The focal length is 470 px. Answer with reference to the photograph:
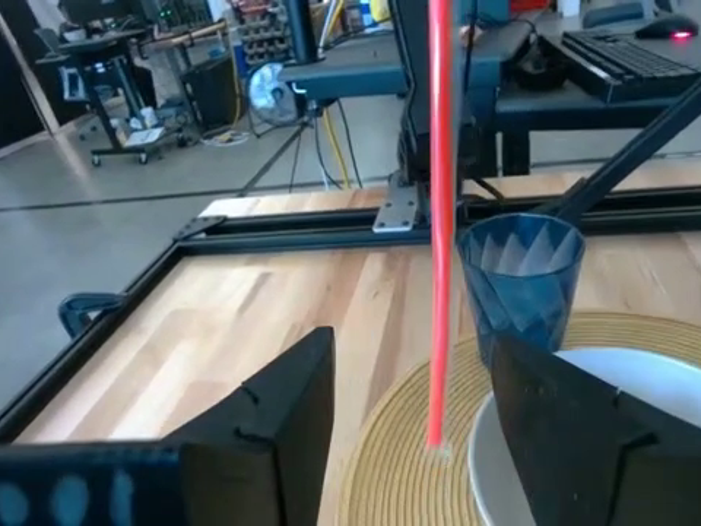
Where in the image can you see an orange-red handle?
(437, 219)

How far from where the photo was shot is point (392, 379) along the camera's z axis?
408 mm

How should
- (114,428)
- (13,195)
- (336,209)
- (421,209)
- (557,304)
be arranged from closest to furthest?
(557,304)
(114,428)
(421,209)
(336,209)
(13,195)

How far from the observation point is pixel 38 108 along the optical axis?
4.728m

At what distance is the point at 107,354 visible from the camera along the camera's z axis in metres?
0.520

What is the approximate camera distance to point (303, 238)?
62.8 centimetres

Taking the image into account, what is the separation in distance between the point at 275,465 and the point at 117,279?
2.636 m

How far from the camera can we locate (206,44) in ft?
14.317

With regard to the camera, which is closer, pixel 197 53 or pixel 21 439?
pixel 21 439

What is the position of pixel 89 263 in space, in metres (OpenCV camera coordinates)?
(-1.423, 0.005, 2.650)

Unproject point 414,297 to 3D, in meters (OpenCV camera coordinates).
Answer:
(0.068, 0.036, 0.499)

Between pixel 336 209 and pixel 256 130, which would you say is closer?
pixel 336 209

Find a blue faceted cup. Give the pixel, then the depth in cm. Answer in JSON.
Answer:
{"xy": [525, 278], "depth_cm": 31.0}

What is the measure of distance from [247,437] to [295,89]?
96.9cm

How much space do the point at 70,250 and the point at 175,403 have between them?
2.809m

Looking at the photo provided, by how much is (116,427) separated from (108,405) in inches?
1.42

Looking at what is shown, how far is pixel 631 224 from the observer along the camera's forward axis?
51.7 centimetres

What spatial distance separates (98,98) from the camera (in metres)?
3.974

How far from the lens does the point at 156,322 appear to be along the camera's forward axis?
0.554 m
